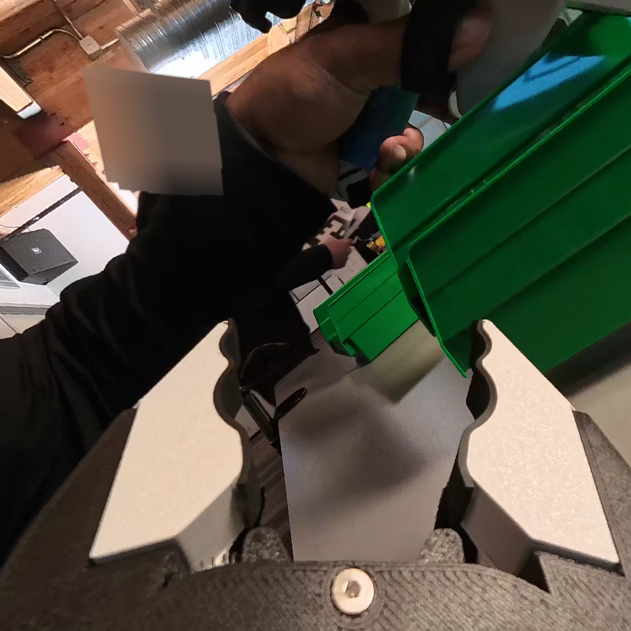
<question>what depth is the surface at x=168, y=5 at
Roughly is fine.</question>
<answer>Approximately 246 centimeters.</answer>
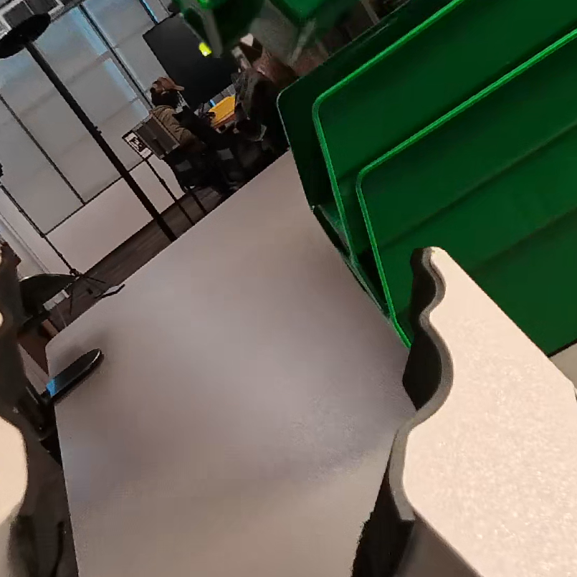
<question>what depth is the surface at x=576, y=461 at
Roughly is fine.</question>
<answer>Approximately 8 centimeters.</answer>
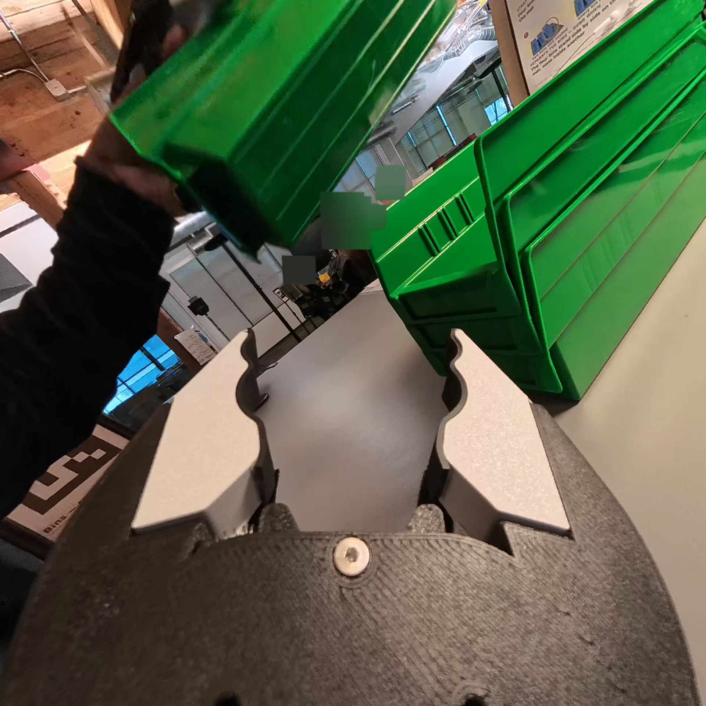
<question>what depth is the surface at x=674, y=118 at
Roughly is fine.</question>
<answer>Approximately 19 centimeters.</answer>
